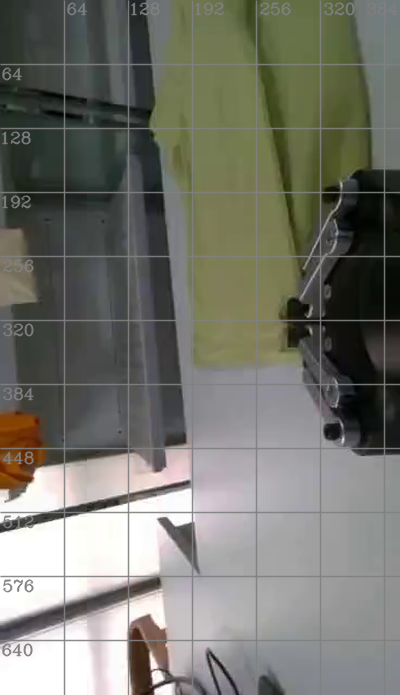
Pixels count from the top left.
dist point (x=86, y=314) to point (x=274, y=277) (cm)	110
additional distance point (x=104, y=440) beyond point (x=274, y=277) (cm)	98
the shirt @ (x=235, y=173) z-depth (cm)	36
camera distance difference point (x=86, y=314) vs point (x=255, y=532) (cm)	92
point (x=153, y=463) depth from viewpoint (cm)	100
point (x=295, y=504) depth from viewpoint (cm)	31
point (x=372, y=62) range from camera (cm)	21
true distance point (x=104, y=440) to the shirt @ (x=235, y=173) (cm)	114
